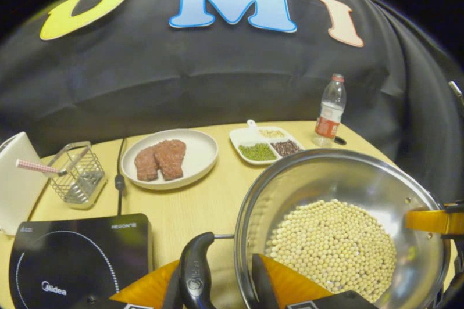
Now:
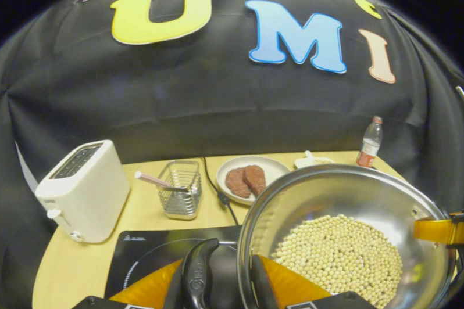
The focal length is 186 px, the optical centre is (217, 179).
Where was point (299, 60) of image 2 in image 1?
[233, 20]
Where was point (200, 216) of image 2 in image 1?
[98, 204]
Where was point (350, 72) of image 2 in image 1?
[302, 31]
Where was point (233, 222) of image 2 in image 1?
[126, 209]
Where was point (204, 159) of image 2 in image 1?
[124, 140]
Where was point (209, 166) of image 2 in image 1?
[125, 147]
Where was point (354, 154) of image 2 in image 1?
[313, 122]
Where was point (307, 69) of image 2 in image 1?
[243, 29]
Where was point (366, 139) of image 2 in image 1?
[324, 102]
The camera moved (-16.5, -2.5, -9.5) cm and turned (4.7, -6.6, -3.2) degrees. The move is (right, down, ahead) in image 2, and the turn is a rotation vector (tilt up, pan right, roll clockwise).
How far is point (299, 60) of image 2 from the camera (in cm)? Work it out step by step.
Same point in image 1: (233, 20)
Lens distortion: too large to triangulate
Estimated depth ≈ 43.7 cm
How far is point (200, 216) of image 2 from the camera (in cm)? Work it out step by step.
Same point in image 1: (98, 204)
Lens distortion: too large to triangulate
Estimated depth ≈ 42.7 cm
